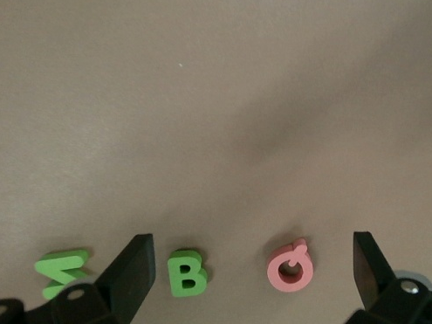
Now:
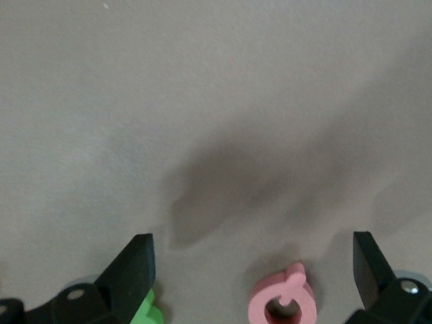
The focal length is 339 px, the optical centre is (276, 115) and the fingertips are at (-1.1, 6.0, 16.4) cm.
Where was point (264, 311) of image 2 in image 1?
[278, 270]
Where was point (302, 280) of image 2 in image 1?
[304, 250]
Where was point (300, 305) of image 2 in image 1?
[302, 266]
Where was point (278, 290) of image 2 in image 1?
[288, 256]
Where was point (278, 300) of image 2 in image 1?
[288, 262]
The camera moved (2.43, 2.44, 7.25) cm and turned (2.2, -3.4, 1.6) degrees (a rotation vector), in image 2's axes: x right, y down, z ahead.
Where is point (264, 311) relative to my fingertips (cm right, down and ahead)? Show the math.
Match in image 1: (278, 270)
Lens distortion: small
With the camera's turn undone = (278, 270) rotated by (-2.2, 3.4, -1.6) degrees = (303, 286)
Disparity in x = 303 - 264 = 39 px
Pixels from centre = 303 - 276 = 27 px
Depth = (focal length * move right - pixels from centre * move ahead) / disparity = (339 * 2.43 - 27 * 7.25) / 39 = (823.77 - 195.75) / 39 = 628.02 / 39 = 16.1 cm
Right of the camera = (x - centre x) * depth / focal length = (264 - 276) * 16.1 / 339 = -0.6 cm
Down from the camera = (y - centre y) * depth / focal length = (311 - 115) * 16.1 / 339 = 9.3 cm
From the fingertips = (right, down, depth) - fingertips = (-0.6, 9.3, 16.1) - (-1.1, 6.0, 16.4) = (0.5, 3.3, -0.3) cm
Between the fingers? no
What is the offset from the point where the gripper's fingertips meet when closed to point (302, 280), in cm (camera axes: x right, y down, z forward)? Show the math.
Match in image 1: (304, 250)
Lens distortion: small
With the camera's turn undone = (304, 250) rotated by (-2.2, 3.4, -1.6) degrees = (329, 265)
Disparity in x = 329 - 302 = 27 px
Pixels from centre = 329 - 276 = 53 px
Depth = (focal length * move right - pixels from centre * move ahead) / disparity = (339 * 2.43 - 53 * 7.25) / 27 = (823.77 - 384.25) / 27 = 439.52 / 27 = 16.3 cm
Right of the camera = (x - centre x) * depth / focal length = (302 - 276) * 16.3 / 339 = 1.3 cm
Down from the camera = (y - centre y) * depth / focal length = (280 - 115) * 16.3 / 339 = 7.9 cm
From the fingertips = (right, down, depth) - fingertips = (1.3, 7.9, 16.3) - (-1.1, 6.0, 16.4) = (2.4, 1.9, -0.1) cm
Between the fingers? no
